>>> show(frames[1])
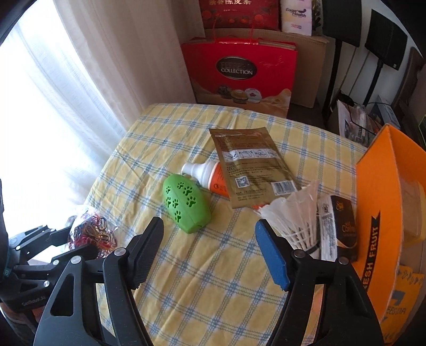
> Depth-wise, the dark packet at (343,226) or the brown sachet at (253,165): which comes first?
The dark packet is nearer the lens.
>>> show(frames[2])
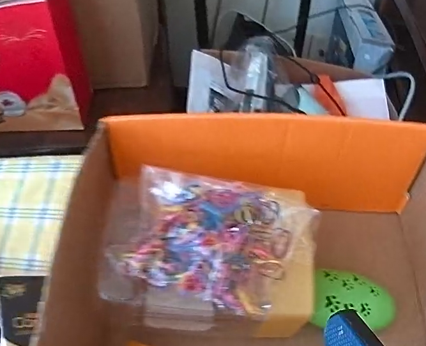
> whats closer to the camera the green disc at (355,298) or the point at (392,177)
The green disc at (355,298), by the look of it.
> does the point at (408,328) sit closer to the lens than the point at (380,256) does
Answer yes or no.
yes
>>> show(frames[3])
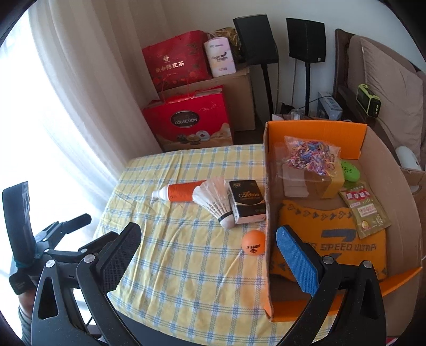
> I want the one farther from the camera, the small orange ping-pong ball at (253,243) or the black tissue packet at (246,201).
The black tissue packet.
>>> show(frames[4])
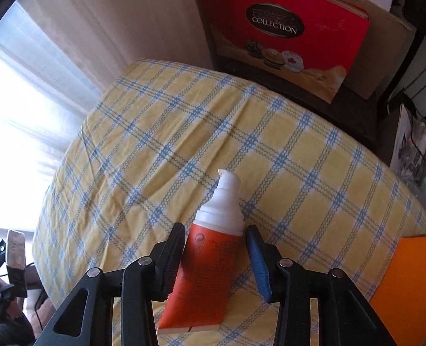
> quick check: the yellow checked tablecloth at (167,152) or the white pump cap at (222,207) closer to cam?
The white pump cap, I think.
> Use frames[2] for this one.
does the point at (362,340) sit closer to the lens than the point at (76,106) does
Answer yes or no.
yes
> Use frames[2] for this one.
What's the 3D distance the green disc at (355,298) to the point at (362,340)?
About 16.0 cm, straight-line.
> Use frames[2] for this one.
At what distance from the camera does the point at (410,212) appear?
Around 29.1 cm.
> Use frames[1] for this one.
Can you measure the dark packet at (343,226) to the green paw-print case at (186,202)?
I'd say 16.1 cm.
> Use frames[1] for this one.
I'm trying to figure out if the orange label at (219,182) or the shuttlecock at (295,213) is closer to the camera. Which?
That would be the shuttlecock.
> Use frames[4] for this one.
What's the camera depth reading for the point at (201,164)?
Around 14.3 cm.
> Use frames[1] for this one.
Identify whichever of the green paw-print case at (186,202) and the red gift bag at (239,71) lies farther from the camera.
The red gift bag is further.
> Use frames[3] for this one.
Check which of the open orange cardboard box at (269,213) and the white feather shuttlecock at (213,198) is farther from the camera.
Probably the white feather shuttlecock.
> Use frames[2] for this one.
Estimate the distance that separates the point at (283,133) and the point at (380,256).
Roughly 12.7 cm in a straight line.
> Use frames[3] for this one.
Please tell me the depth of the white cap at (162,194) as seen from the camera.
Approximately 31.1 cm.
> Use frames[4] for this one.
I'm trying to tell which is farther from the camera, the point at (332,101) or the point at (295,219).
My answer is the point at (332,101).
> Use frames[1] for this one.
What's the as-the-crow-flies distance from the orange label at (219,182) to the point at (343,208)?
Looks like 13.4 cm.
